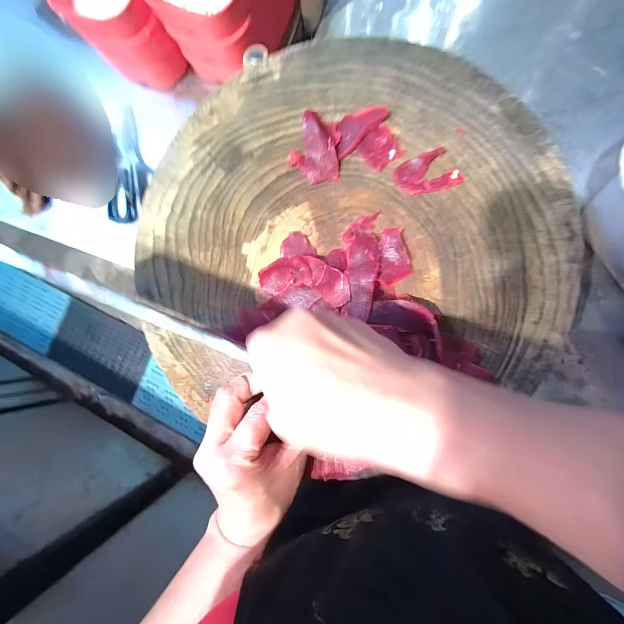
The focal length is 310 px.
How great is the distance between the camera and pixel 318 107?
295mm

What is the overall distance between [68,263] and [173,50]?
4.175 feet

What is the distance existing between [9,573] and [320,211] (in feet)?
2.715

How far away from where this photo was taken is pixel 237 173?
30.5cm

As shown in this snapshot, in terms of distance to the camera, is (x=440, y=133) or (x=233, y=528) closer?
(x=233, y=528)

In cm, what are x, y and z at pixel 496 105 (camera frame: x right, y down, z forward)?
(16.3, -18.3, 27.3)

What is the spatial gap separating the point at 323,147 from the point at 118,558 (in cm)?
96.2

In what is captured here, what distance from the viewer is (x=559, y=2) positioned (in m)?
0.367

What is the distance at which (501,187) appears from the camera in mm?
272

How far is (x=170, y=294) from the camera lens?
0.309 metres

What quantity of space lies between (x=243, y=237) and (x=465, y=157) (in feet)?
0.711

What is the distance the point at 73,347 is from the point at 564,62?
5.553 feet

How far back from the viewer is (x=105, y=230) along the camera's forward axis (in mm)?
537

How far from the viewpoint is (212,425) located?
0.224 m

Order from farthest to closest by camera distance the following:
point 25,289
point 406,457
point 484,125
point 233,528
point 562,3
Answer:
point 25,289, point 562,3, point 484,125, point 233,528, point 406,457

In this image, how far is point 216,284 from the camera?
11.96 inches

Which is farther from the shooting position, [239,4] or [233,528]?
[239,4]

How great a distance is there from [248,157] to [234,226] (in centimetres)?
7.0

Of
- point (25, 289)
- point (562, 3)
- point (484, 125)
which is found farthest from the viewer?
point (25, 289)

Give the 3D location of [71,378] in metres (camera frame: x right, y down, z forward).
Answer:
(-1.018, 0.283, 1.302)

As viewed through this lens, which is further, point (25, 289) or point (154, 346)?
point (25, 289)

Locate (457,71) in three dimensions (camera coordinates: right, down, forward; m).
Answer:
(0.132, -0.219, 0.281)

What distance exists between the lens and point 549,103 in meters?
0.365
